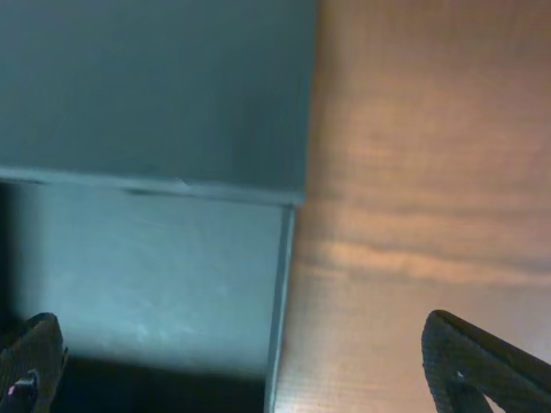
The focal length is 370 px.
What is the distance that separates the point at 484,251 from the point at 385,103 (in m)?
0.12

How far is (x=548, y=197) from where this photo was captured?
0.25 metres

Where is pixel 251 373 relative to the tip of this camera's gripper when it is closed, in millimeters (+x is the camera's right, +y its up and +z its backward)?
(-7, -86, -174)

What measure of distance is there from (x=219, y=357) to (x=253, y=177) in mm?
161

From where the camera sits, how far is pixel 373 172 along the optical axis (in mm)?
244

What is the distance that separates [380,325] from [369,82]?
0.526 ft

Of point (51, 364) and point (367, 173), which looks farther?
point (367, 173)

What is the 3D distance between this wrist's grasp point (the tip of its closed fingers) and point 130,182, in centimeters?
9.9

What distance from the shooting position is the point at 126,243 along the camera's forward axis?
0.817 ft

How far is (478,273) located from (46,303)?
0.30m

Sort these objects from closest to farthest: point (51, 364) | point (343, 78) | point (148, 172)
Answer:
1. point (51, 364)
2. point (148, 172)
3. point (343, 78)

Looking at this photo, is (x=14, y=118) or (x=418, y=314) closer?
(x=14, y=118)

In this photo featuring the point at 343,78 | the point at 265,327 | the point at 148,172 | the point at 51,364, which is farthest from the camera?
the point at 265,327

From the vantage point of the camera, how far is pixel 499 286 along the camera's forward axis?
0.26 m

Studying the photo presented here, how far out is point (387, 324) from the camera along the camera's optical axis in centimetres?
26.3

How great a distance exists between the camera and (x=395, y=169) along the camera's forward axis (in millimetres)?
243

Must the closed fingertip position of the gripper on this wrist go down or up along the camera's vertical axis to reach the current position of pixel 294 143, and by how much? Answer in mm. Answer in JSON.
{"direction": "up", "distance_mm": 63}

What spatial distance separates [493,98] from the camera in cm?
23.7

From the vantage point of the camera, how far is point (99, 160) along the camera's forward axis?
0.16 m

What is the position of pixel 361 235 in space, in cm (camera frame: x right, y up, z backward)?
(5.5, -1.9, -25.1)

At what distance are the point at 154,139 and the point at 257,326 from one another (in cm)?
15.5

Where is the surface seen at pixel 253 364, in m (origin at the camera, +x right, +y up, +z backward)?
(-0.017, -0.113, -0.267)

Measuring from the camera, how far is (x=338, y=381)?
10.64 inches

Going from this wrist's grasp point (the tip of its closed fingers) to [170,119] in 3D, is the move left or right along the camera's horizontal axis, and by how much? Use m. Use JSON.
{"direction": "left", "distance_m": 0.039}

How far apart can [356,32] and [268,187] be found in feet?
0.41

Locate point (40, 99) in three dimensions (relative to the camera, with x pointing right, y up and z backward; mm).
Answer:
(-115, 53, -170)
